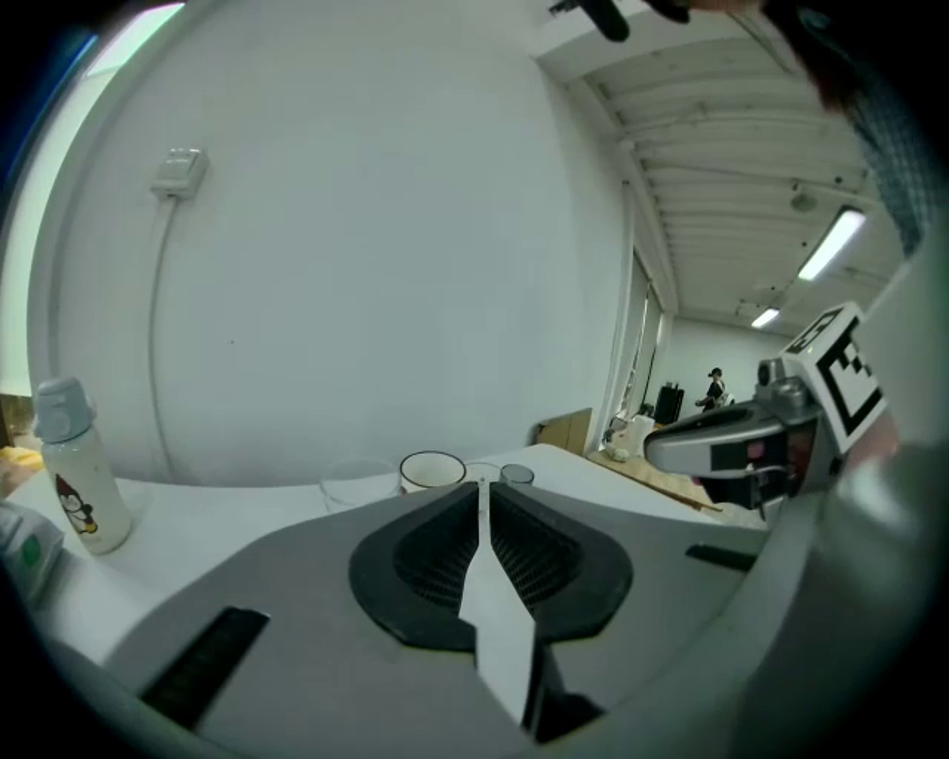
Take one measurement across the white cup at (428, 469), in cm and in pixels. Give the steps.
Physical size ≈ 7.9 cm
Endpoints: (400, 474), (465, 464)
Size in pixels = √((465 - 400)² + (474 - 464)²) = 66 px
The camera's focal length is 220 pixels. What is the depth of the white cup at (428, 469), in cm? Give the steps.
Depth = focal length · physical size / size in pixels = 220 · 7.9 / 66 = 26.3 cm
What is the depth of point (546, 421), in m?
0.907
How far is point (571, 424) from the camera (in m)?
1.069
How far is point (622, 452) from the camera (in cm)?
117.9
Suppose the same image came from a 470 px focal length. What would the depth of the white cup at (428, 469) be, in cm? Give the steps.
Depth = focal length · physical size / size in pixels = 470 · 7.9 / 66 = 56.3 cm
